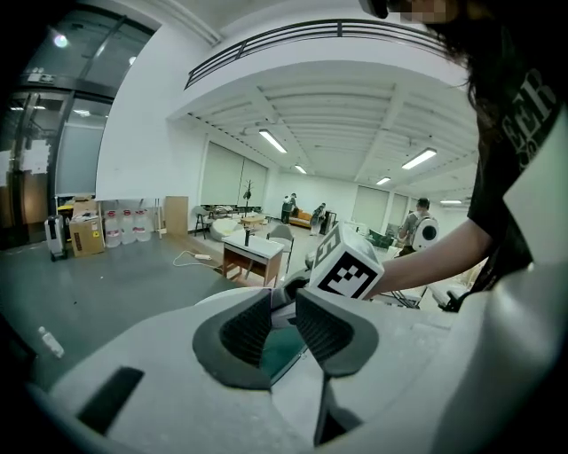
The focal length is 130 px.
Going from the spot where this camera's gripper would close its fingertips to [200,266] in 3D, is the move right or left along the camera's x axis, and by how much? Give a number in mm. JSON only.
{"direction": "left", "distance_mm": 1067}

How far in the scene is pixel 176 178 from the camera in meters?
2.432

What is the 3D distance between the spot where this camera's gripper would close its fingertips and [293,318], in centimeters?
10.5

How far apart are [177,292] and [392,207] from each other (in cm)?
654.1

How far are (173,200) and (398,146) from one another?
5002 millimetres

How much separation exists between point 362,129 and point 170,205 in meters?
4.206

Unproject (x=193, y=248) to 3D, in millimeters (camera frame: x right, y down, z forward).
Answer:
(-1568, 428, 2071)

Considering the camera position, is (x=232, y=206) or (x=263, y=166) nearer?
(x=232, y=206)

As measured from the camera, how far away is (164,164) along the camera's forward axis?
82.70 inches

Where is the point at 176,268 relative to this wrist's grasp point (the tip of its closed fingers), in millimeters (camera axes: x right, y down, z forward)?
(-1307, 480, 1214)

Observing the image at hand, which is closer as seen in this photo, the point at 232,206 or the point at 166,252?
the point at 166,252

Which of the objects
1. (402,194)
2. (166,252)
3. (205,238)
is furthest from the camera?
(402,194)

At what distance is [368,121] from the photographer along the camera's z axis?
5.547 ft

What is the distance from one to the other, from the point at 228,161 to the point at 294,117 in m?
2.543

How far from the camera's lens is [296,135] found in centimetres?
291.2

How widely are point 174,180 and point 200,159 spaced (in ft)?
2.868

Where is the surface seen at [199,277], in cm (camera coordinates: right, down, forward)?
(-94.9, 59.6, 130.6)

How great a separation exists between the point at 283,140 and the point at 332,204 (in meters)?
2.891

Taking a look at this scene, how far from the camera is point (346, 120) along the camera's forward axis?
1.864m

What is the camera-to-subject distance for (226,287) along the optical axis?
4.166 feet

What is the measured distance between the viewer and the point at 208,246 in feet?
8.484

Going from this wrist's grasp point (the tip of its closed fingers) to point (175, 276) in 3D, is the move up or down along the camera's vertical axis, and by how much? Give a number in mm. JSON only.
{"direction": "down", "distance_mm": 525}

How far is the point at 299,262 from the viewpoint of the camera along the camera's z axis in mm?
2810

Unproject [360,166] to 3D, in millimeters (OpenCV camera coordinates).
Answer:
(2510, -1899, 3827)

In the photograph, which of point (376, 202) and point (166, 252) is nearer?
point (166, 252)

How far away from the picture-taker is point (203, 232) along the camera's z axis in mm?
2924

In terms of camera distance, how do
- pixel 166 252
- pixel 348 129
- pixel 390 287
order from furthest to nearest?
pixel 348 129, pixel 166 252, pixel 390 287
